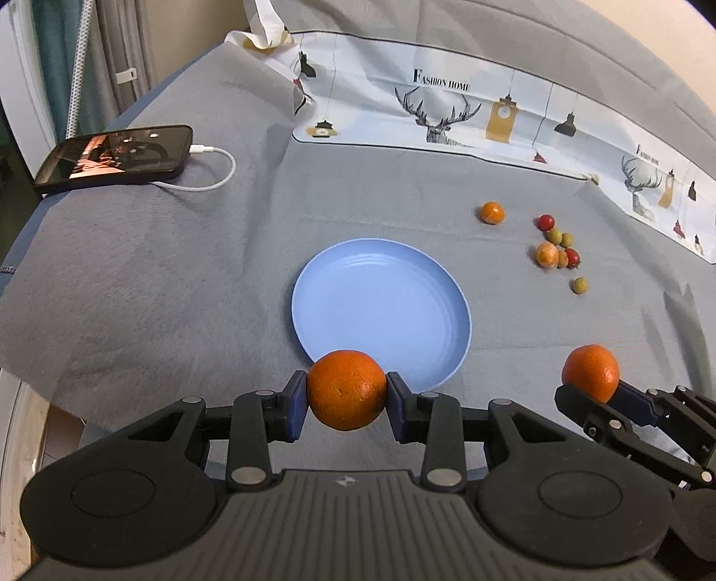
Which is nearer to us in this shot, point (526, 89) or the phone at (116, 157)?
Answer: The phone at (116, 157).
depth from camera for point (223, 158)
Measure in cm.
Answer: 30.5 cm.
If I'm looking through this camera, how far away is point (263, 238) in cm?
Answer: 39.3 cm.
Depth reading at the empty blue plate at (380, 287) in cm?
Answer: 38.8 cm.
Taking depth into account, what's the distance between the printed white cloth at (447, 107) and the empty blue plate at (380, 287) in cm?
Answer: 47.5 cm.
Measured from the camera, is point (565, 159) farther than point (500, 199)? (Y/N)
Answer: Y.
